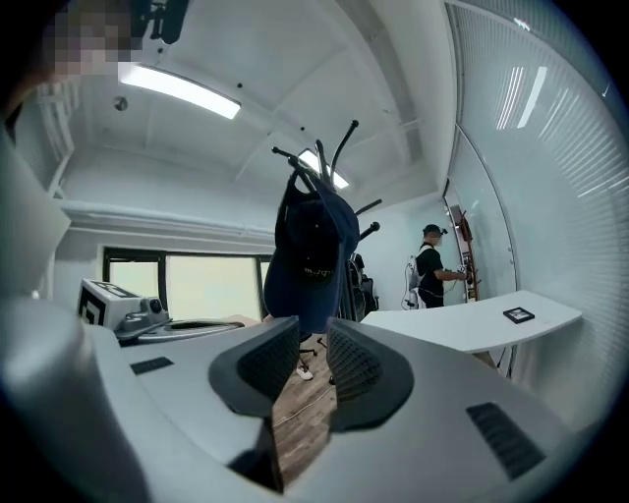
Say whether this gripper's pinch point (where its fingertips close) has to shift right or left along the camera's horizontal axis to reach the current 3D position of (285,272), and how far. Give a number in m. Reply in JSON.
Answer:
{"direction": "left", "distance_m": 0.047}

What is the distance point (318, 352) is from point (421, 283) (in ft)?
6.14

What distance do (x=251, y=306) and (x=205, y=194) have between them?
221.3cm

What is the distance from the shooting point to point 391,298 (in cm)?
278.2

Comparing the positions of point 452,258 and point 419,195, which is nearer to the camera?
point 452,258

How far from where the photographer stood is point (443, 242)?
2349 millimetres

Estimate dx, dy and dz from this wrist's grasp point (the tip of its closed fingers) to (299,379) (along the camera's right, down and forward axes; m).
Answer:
(-0.202, 1.603, 1.397)

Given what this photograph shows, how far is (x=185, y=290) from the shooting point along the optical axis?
6.253 ft

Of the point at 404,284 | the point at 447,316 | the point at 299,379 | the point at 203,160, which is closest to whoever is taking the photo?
the point at 447,316

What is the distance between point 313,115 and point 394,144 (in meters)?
1.65

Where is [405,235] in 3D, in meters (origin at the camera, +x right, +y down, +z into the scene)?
(1.868, -0.272, 2.824)

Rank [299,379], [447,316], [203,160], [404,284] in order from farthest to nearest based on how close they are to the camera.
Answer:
[404,284], [203,160], [299,379], [447,316]

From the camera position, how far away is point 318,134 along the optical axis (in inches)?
82.05

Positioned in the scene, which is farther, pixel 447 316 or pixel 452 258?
pixel 452 258

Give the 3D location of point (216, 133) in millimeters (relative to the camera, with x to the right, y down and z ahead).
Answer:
(-1440, -1676, 1593)

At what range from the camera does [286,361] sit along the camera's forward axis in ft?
0.28

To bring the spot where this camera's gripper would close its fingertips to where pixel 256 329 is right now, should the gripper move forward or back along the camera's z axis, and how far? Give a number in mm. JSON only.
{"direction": "back", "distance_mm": 26}

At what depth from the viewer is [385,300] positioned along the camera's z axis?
284.2 centimetres

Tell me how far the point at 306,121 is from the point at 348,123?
666 mm

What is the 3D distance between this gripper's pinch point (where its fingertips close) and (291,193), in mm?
234

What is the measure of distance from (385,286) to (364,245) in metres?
1.04

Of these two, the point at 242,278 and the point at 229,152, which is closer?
the point at 229,152

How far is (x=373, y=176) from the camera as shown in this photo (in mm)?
3250

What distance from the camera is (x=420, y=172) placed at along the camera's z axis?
2688mm

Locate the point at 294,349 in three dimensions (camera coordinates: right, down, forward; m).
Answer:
(-0.015, 0.073, 0.094)

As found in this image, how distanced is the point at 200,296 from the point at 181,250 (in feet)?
2.72

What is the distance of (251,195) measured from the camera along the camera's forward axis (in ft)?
8.63
